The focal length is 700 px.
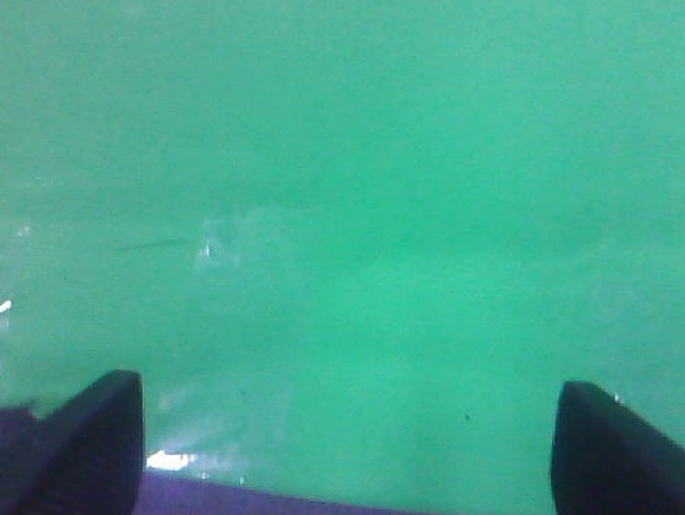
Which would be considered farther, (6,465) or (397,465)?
(397,465)

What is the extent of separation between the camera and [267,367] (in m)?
0.342

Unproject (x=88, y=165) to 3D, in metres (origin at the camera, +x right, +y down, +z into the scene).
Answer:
(-0.136, -0.049, 0.379)

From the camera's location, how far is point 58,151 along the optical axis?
0.382 meters

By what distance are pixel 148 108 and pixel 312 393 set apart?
18.1cm

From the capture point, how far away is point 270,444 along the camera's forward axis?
0.335m

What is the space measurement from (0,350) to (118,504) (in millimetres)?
286

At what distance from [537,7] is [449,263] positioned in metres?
0.166

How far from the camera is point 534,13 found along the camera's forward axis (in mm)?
400

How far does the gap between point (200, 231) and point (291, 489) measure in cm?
13.6

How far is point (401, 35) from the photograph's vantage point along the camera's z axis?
397mm

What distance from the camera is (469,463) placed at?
1.061 ft

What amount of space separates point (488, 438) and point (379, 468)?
52 mm

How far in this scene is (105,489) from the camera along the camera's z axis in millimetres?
100

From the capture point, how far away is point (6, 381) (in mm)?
352

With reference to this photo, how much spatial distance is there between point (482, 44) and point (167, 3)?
18.4 cm

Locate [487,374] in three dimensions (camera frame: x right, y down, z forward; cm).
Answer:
(6.9, 5.6, 33.5)

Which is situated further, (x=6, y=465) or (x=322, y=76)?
(x=322, y=76)

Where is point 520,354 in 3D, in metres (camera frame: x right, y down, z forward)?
(0.086, 0.047, 0.337)

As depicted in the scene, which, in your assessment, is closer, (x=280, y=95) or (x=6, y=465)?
(x=6, y=465)

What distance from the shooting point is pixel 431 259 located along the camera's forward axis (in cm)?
35.4
